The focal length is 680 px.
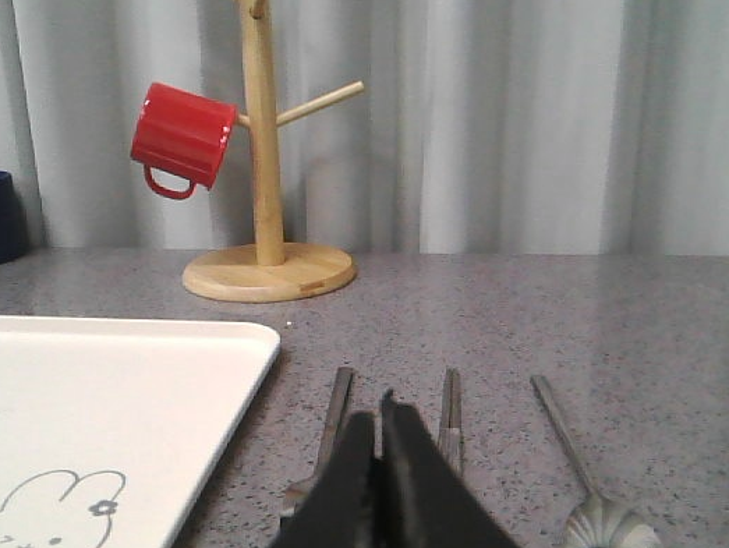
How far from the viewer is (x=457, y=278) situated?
0.60 meters

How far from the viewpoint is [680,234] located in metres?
0.66

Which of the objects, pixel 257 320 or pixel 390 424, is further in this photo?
pixel 257 320

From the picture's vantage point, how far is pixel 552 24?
613 mm

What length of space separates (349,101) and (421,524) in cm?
60.1

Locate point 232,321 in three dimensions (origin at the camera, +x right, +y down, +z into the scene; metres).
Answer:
(-0.097, 0.035, 0.503)

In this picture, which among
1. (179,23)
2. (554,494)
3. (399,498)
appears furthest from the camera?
(179,23)

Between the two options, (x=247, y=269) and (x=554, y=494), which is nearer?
(x=554, y=494)

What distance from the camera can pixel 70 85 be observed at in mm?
671

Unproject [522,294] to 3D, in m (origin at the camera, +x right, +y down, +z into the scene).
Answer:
(0.128, 0.017, 0.556)

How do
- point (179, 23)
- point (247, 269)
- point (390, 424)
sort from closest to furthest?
point (390, 424) < point (247, 269) < point (179, 23)

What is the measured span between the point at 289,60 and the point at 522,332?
1.137 feet

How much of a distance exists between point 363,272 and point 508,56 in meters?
0.24

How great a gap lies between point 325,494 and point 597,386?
0.34 m

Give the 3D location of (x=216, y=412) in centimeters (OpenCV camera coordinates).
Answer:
(-7.9, 7.4, 37.0)

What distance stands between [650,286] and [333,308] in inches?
10.50

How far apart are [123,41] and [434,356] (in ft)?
1.48

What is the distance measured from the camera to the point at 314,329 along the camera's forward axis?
19.16 inches

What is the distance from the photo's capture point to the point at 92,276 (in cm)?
60.8

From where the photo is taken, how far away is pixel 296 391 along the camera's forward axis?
0.40 metres

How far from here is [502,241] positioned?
684 millimetres

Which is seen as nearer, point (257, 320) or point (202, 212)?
point (257, 320)

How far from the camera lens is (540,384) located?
40.0cm
